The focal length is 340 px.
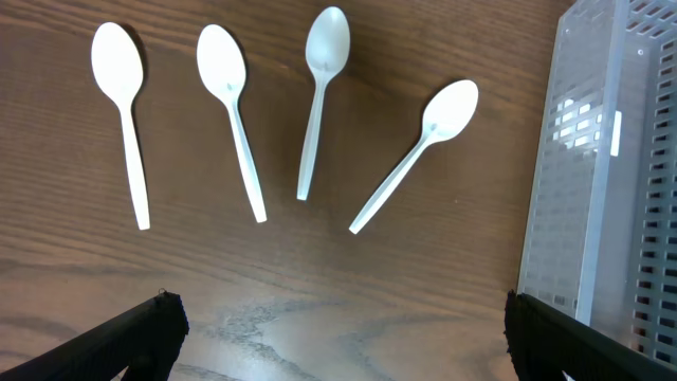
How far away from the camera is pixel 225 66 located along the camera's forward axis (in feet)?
0.95

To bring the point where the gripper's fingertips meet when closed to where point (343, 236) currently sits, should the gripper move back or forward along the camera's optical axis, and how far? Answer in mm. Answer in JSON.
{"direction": "forward", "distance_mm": 198}

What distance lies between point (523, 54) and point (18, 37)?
0.45 m

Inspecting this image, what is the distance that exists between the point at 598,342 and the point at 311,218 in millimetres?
239

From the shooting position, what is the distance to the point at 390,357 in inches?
11.29

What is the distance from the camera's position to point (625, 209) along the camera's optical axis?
0.32m

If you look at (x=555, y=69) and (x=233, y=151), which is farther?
(x=555, y=69)

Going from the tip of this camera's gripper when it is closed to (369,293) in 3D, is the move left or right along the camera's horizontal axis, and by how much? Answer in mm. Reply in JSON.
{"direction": "right", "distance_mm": 25}

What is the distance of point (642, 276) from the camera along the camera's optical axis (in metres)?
0.30

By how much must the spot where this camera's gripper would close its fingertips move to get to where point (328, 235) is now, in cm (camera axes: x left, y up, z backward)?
(1.0, -0.3, -19.7)

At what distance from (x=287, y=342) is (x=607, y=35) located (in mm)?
341

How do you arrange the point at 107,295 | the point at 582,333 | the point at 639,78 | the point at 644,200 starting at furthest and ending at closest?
the point at 639,78, the point at 644,200, the point at 107,295, the point at 582,333

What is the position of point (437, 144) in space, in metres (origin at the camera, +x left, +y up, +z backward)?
(-0.087, 0.043, -0.310)

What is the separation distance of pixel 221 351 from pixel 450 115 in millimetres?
277

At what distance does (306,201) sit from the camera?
29.3 cm

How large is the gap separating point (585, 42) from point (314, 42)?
22.7 cm

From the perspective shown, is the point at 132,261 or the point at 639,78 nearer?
the point at 132,261

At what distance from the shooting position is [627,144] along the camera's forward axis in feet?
1.07

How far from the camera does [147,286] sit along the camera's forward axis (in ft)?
0.90

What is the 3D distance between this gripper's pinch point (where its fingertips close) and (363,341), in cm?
21.2

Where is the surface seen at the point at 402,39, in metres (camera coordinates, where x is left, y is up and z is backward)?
(-0.057, 0.141, -0.318)

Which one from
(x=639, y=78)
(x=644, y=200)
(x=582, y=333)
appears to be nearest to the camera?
(x=582, y=333)

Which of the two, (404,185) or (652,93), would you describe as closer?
(404,185)

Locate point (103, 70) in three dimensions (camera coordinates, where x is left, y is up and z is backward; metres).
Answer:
(0.196, 0.100, -0.280)

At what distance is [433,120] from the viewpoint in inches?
12.04

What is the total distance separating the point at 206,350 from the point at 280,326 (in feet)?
0.20

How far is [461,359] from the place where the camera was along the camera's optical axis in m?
0.29
